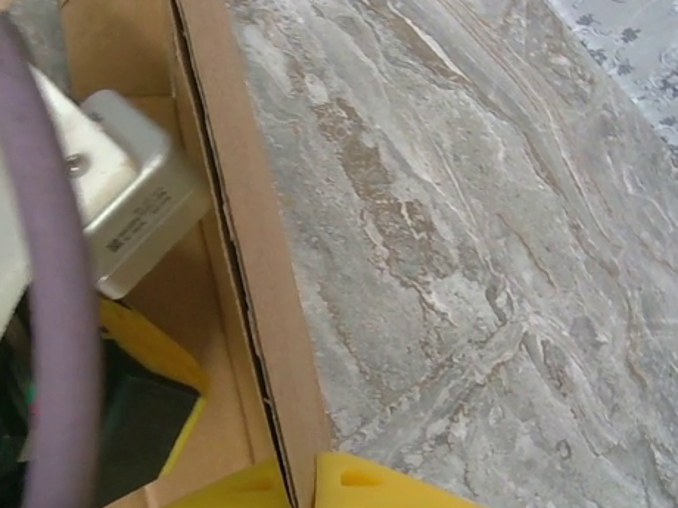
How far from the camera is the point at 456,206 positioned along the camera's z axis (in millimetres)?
348

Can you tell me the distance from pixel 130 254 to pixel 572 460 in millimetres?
331

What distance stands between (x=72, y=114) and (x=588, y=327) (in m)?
0.360

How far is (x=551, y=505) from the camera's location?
1.169ft

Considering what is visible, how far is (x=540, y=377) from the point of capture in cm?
36.6

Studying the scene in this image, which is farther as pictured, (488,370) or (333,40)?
(488,370)

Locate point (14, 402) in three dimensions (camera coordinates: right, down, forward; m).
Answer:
(-0.077, 0.035, 0.131)

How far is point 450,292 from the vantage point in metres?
0.337

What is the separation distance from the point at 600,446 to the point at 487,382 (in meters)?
0.109

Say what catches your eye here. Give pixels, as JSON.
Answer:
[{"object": "purple cable", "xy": [52, 308]}, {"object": "thin cardboard wall", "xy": [224, 159]}]

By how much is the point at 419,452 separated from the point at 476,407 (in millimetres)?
48

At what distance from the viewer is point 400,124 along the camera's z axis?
0.335 meters

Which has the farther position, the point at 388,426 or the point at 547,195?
the point at 547,195

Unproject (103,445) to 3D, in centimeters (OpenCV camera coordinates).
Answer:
(-7.0, 5.7, 16.5)

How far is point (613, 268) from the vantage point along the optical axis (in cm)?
41.9

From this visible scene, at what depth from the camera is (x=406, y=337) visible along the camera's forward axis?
316 millimetres

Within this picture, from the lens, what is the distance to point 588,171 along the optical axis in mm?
420
